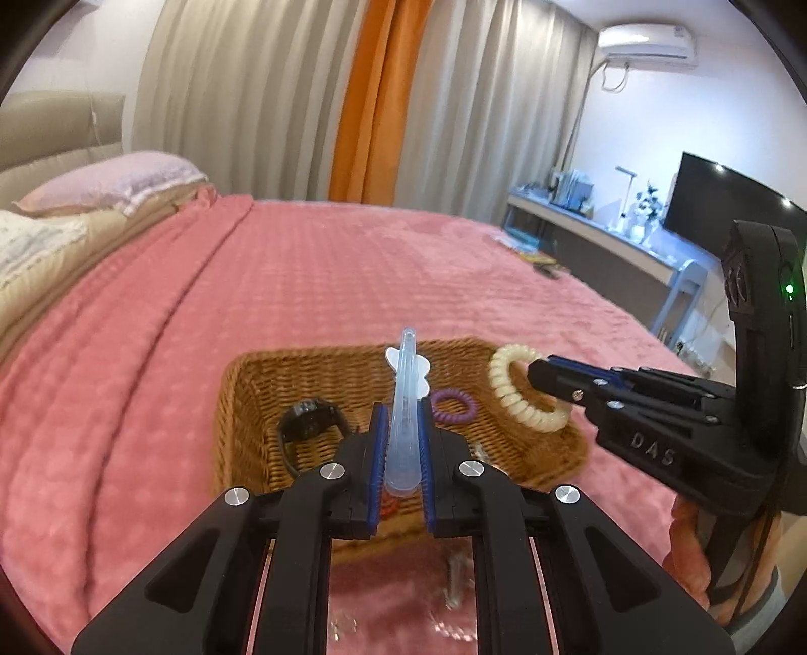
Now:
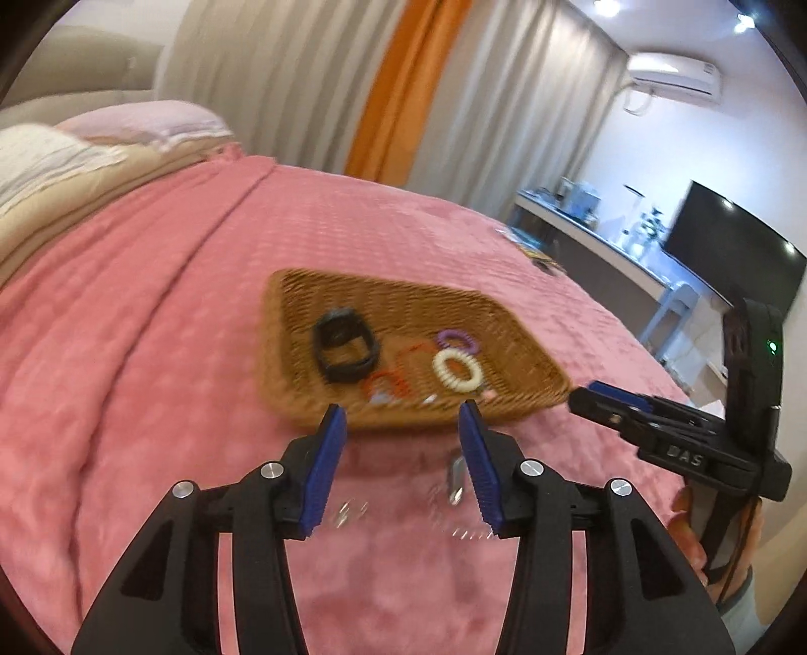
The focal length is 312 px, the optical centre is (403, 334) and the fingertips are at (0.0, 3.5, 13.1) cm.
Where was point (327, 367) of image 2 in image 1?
[301, 466]
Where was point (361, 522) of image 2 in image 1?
[353, 638]
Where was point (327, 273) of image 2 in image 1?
[293, 351]
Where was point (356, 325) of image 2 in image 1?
[328, 415]
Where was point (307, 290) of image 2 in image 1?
[274, 374]
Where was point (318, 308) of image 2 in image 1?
[288, 392]
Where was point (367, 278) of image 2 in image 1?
[340, 350]
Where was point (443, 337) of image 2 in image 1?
[435, 401]
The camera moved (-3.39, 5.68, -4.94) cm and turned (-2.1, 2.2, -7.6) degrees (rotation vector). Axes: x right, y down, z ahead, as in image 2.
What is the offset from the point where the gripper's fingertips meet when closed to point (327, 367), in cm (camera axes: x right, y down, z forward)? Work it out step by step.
In image 1: (301, 466)
Lens distortion: too large to triangulate
Estimated depth: about 24.5 cm
Right of the camera: about -6.1 cm
Down from the camera: about 2.7 cm
From the fingertips = (right, down, depth) - fingertips = (-6.1, 2.7, 24.5) - (0.0, 3.5, 13.1) = (-6.1, -0.8, 11.4) cm
If I closed now, would that point be between the fingertips? no
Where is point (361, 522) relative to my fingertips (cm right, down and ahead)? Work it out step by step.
In image 1: (353, 638)
Lens distortion: too large to triangulate
Estimated depth: about 17.8 cm
Right of the camera: about -2.8 cm
Down from the camera: about 12.5 cm
From the fingertips = (right, down, depth) - fingertips = (-2.8, 12.5, 17.8) - (0.0, 3.5, 13.1) = (-2.8, 9.0, 4.7) cm
If I closed now, would that point be between the fingertips? no
